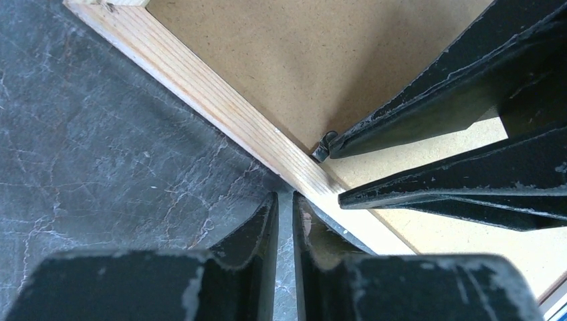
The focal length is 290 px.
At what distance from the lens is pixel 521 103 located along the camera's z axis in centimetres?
11.3

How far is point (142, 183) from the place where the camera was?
12.6 cm

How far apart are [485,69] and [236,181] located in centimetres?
10.8

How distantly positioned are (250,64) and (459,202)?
10.2cm

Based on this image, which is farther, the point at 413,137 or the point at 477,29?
the point at 413,137

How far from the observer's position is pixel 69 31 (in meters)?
0.099

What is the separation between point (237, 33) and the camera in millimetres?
107

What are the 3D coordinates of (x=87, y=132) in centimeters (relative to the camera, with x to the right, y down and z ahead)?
(-7.8, -1.1, 11.2)

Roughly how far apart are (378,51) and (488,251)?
7.40 inches

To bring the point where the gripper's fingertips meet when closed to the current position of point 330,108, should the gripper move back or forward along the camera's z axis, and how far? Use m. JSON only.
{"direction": "back", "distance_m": 0.018}

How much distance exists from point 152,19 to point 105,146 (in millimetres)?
55

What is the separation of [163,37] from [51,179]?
7.4 cm

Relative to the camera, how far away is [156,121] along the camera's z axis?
4.68 inches

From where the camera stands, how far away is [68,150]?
11.2 centimetres

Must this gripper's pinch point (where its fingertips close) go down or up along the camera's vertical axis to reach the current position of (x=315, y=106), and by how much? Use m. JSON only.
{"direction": "up", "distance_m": 0.043}

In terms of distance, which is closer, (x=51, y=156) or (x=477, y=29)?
(x=477, y=29)

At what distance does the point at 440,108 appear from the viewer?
105 millimetres

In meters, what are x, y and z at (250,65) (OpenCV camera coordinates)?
(-0.015, -0.038, 0.113)

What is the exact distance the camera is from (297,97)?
0.124 meters

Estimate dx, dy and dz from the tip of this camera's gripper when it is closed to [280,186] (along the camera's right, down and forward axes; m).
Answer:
(-0.002, -0.006, 0.001)

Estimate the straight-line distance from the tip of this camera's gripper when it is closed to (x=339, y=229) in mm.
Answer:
36

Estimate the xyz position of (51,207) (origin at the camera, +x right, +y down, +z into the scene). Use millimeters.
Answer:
(-98, 19, 118)

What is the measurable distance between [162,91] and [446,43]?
0.133 metres

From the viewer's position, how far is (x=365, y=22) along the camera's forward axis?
122 millimetres
